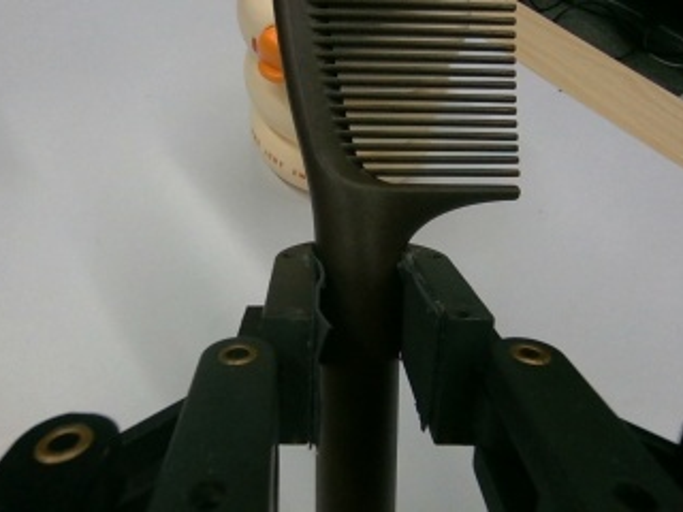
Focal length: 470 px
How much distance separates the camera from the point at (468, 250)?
24.4 centimeters.
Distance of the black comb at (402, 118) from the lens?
8.0 centimeters.
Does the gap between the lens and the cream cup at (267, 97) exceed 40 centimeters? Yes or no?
No.
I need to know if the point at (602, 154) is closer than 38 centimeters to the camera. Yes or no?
Yes.
